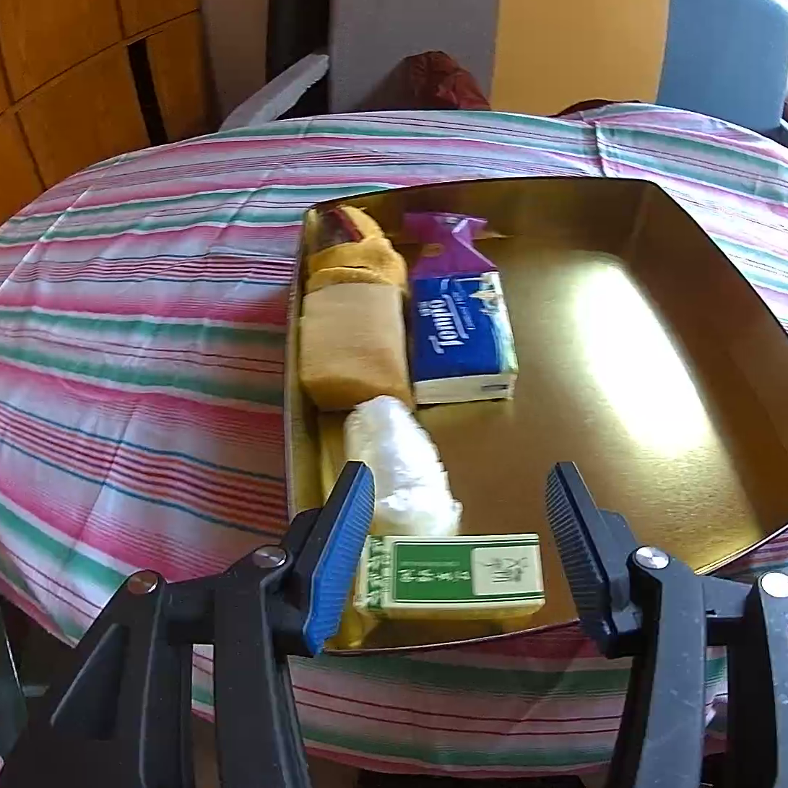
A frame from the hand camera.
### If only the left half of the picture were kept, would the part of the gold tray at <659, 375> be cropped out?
yes

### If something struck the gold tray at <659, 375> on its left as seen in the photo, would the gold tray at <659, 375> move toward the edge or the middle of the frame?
the edge

